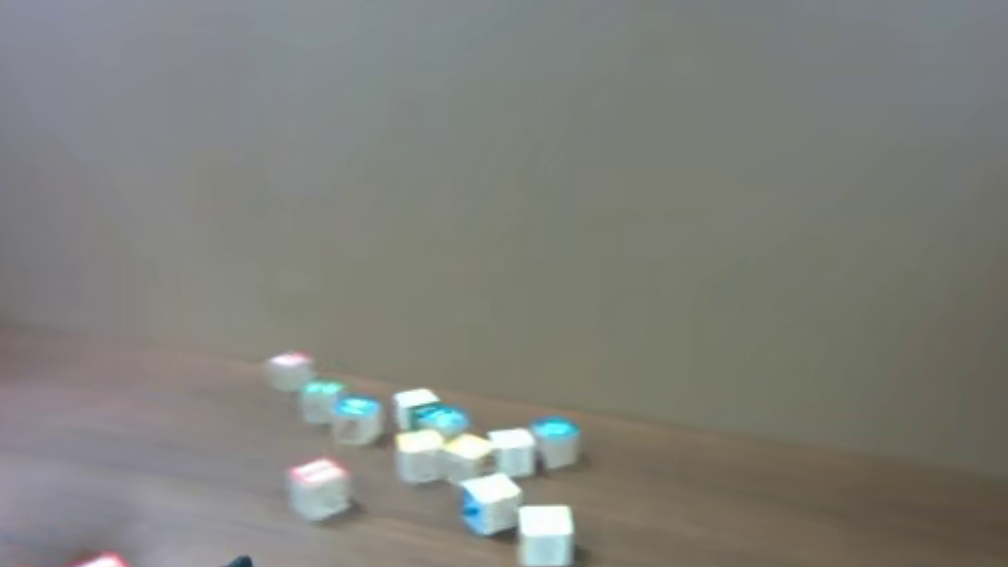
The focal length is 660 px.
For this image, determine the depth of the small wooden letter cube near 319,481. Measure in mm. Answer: 455 mm
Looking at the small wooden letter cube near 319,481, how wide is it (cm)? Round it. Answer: 4 cm
